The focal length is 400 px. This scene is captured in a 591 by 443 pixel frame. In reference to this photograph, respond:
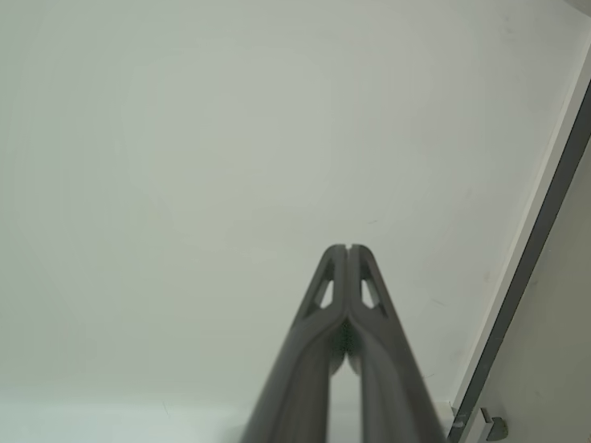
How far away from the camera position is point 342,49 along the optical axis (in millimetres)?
603

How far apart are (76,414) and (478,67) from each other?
4.165 feet

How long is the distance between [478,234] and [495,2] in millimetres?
417

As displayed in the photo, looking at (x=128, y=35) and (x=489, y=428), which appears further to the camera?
(x=489, y=428)

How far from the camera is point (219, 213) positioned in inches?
30.29

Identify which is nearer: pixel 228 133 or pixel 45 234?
pixel 228 133

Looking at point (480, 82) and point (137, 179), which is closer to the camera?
point (480, 82)

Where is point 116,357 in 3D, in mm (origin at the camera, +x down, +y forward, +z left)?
(325, 985, 424)

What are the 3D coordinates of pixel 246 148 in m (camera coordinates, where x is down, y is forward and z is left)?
(-0.125, 0.699, 0.082)

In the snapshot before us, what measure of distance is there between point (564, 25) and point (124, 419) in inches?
52.80

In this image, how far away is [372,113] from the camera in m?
0.650

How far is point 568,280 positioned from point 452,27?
19.92 inches

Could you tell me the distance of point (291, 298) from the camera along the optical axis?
2.845 ft

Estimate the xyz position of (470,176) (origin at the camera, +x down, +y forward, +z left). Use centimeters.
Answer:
(-8.5, 69.4, -32.2)

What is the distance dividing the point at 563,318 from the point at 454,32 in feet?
1.835

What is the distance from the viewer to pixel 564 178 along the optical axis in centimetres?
67.4

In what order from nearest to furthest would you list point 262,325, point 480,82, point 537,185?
1. point 480,82
2. point 537,185
3. point 262,325

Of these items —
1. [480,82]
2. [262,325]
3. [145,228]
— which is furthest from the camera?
[262,325]

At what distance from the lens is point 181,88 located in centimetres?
65.6

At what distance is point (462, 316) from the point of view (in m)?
0.871

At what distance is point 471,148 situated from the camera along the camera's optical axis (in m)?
0.666

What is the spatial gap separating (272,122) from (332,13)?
7.56 inches

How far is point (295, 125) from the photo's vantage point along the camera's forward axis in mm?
672
